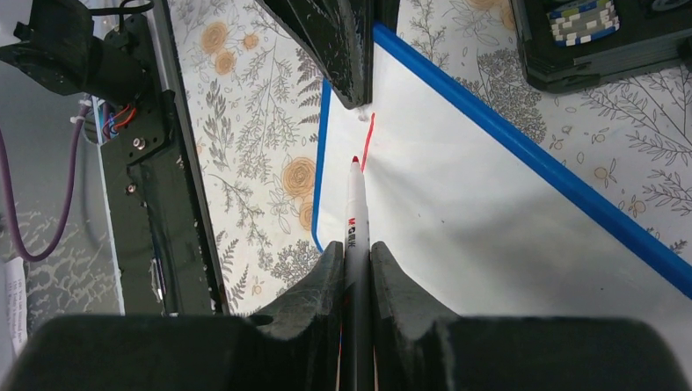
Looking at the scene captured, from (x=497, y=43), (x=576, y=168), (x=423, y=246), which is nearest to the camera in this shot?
(x=423, y=246)

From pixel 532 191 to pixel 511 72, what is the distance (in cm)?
22.6

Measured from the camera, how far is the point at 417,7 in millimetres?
355

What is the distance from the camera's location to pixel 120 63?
438mm

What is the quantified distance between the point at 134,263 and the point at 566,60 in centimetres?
46.2

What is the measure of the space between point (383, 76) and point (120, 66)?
0.403 metres

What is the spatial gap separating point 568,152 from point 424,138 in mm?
190

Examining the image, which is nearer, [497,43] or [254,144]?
[497,43]

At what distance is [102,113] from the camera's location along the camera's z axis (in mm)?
513

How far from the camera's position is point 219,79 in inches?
17.26

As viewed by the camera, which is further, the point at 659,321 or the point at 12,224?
the point at 12,224

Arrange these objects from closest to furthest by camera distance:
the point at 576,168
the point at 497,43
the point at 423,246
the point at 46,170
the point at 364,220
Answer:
the point at 364,220
the point at 423,246
the point at 576,168
the point at 497,43
the point at 46,170

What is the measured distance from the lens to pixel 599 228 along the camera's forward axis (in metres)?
0.110

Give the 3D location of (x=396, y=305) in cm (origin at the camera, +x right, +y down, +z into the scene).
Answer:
(1.1, 2.5, 8.4)

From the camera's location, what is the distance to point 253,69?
0.421 m

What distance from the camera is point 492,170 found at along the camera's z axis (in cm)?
13.1

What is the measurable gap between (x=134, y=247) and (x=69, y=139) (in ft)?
0.697

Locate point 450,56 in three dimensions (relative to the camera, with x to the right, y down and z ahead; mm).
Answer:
(92, -122, 333)

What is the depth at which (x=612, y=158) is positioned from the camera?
10.62 inches

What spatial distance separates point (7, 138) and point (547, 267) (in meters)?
0.753

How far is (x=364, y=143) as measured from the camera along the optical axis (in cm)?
18.9

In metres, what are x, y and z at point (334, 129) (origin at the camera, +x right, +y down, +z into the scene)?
(-0.006, -0.035, 0.206)
